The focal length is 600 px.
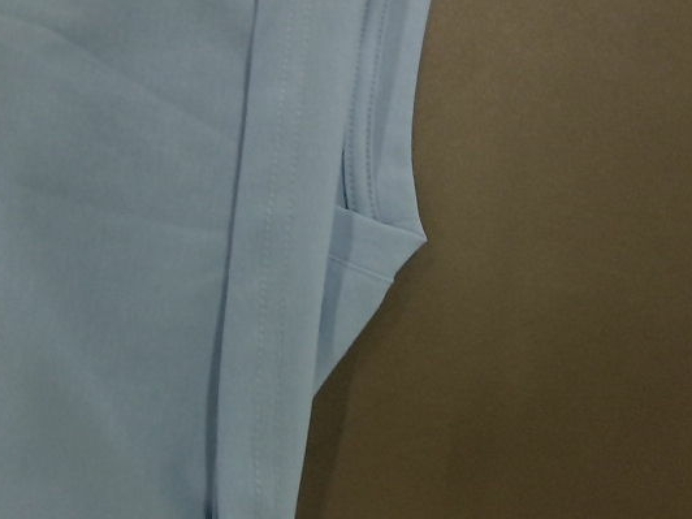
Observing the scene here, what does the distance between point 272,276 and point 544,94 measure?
0.12 m

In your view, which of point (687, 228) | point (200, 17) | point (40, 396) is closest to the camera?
point (40, 396)

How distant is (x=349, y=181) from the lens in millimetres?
210

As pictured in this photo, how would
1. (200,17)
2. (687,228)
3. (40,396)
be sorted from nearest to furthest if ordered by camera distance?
(40,396), (200,17), (687,228)

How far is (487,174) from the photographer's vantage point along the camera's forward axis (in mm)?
219

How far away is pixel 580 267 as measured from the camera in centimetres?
22.1

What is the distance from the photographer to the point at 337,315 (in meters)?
0.20

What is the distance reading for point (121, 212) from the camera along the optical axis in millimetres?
196

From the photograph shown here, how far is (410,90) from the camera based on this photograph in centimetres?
21.7

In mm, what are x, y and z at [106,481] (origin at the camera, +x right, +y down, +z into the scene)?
(-76, 70, 187)

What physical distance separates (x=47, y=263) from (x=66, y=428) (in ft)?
0.17

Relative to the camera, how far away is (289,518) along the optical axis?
7.53 inches

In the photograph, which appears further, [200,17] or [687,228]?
[687,228]

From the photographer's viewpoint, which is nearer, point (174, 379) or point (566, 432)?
point (174, 379)

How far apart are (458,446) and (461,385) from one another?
21 mm

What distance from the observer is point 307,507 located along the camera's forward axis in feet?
0.65

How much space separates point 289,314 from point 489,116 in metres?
0.10

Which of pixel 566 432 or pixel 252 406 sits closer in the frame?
pixel 252 406

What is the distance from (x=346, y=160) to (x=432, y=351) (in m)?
0.07

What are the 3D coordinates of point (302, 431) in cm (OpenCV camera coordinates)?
(-1.4, 5.6, 19.5)

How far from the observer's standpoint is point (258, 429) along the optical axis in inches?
7.60

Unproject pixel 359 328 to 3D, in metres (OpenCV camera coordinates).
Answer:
(0.005, 0.023, 0.205)

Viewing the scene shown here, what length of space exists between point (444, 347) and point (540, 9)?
13.2 centimetres
